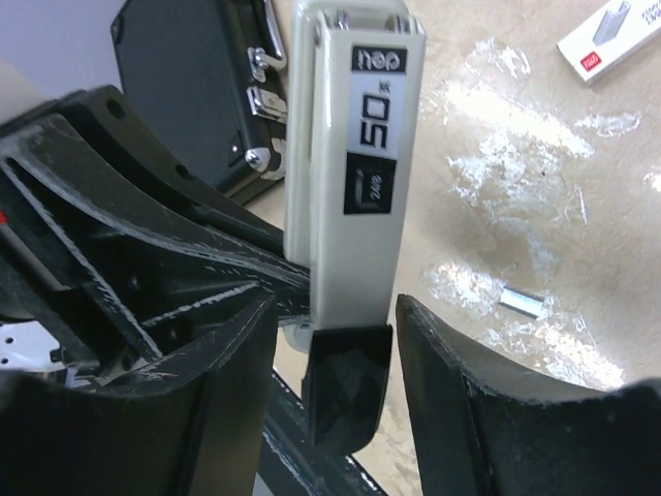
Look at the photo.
Tell me if the spot at pixel (x=506, y=182) is farther away than the spot at pixel (x=101, y=341). Reply YES or NO.
YES.
Work out how far the spot at pixel (x=238, y=286) is from the camera's viewpoint. Answer in centimetres. Leave out the unit.
15.6
which one closer to camera, the spot at pixel (x=348, y=169) or the spot at pixel (x=462, y=282)?
spot at pixel (x=348, y=169)
which is deeper the spot at pixel (x=49, y=131) or the spot at pixel (x=148, y=303)
spot at pixel (x=148, y=303)
The spot at pixel (x=101, y=341) to the spot at pixel (x=238, y=286), how far (centimetres)? Leave out the unit.
5.5
how far is the spot at pixel (x=348, y=169) from the spot at pixel (x=506, y=182) in real life
Answer in centimetres. Leave out the unit.
20.8
